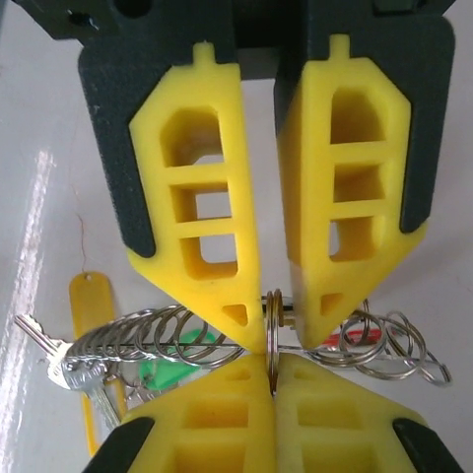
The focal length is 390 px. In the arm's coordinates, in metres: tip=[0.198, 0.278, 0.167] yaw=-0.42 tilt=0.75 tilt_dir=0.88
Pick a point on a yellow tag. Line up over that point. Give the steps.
Yellow tag: pixel (89, 288)
Where the gripper would land: (211, 349)
Offset right in the picture ≈ -0.075 m
Offset up in the picture ≈ 0.036 m
Picture right, in the arm's axes = (cos(yaw), sin(yaw)) = (cos(-0.42), sin(-0.42)) = (0.913, -0.408)
Picture up, in the arm's axes = (-sin(yaw), cos(yaw)) = (0.408, 0.913)
Move = offset right · picture right + offset up · picture up = -0.075 · (0.913, -0.408) + 0.036 · (0.408, 0.913) = (-0.054, 0.063) m
Target = tip + move = (0.198, 0.278) + (-0.054, 0.063) = (0.144, 0.341) m
Distance to move = √((-0.054)² + 0.063²) = 0.083 m
Lined up to begin with (within 0.02 m)? 0.083 ≥ 0.02, so no
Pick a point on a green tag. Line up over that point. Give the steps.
Green tag: pixel (157, 373)
Where the gripper would land: (211, 349)
Offset right in the picture ≈ -0.031 m
Offset up in the picture ≈ -0.014 m
Picture right, in the arm's axes = (cos(yaw), sin(yaw)) = (cos(-0.42), sin(-0.42)) = (0.913, -0.408)
Picture up, in the arm's axes = (-sin(yaw), cos(yaw)) = (0.408, 0.913)
Move = offset right · picture right + offset up · picture up = -0.031 · (0.913, -0.408) + (-0.014) · (0.408, 0.913) = (-0.034, 0.000) m
Target = tip + move = (0.198, 0.278) + (-0.034, 0.000) = (0.164, 0.278) m
Distance to move = √((-0.034)² + 0.000²) = 0.034 m
Lined up to begin with (within 0.02 m)? 0.034 ≥ 0.02, so no
